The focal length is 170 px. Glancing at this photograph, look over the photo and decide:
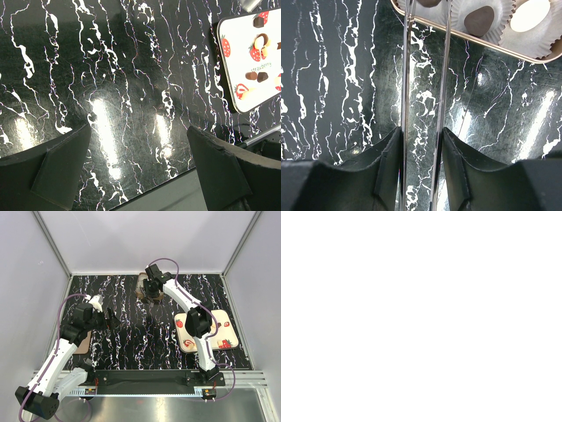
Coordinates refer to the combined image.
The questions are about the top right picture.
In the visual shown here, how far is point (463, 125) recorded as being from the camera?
265mm

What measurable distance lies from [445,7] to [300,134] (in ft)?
1.213

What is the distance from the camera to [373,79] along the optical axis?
277 millimetres

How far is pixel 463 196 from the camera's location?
0.063 m

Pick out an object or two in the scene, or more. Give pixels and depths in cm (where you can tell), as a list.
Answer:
- dark brown chocolate (428, 2)
- tan box (430, 23): 17.3 cm

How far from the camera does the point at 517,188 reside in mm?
33

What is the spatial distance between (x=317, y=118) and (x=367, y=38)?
0.192 meters

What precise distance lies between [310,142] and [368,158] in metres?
0.355

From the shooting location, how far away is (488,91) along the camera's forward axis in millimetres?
240

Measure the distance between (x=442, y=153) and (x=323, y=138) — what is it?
12.34 inches

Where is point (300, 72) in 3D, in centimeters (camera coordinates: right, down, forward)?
(-22.2, -6.3, 30.8)

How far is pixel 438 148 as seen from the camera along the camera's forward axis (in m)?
0.132

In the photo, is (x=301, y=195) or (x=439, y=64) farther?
(x=439, y=64)

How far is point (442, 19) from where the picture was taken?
19.4cm

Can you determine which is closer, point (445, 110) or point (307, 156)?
point (445, 110)

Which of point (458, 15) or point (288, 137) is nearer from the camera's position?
point (458, 15)

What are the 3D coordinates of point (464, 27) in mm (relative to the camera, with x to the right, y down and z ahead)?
(50, -96, 206)

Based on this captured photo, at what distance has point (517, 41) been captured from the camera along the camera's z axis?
0.206 m
